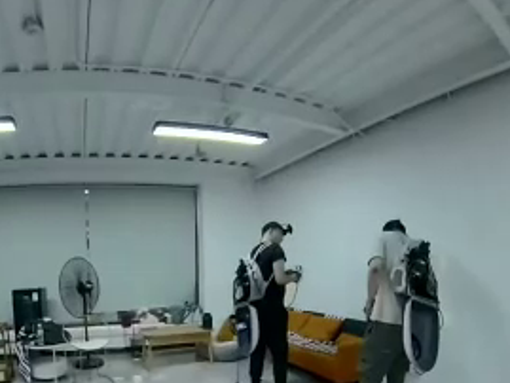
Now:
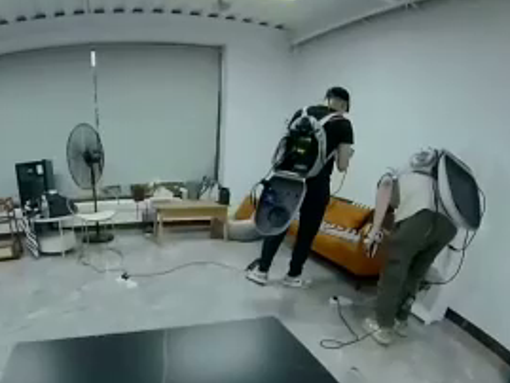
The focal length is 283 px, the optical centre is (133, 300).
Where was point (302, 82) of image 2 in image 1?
[266, 211]
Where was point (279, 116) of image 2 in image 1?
[248, 243]
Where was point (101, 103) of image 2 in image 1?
[92, 237]
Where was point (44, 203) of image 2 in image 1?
[39, 331]
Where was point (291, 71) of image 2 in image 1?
[256, 202]
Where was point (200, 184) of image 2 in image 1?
[182, 309]
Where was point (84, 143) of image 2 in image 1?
[77, 274]
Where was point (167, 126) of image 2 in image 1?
[151, 258]
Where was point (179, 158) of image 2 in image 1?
[162, 287]
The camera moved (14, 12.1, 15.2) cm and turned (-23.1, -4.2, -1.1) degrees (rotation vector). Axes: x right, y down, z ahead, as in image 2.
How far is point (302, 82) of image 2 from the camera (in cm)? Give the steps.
Same point in image 1: (266, 211)
Lens distortion: too large to triangulate
Depth ≈ 301.9 cm
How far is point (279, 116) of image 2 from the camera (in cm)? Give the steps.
Same point in image 1: (248, 243)
Lens distortion: too large to triangulate
Depth ≈ 344.9 cm
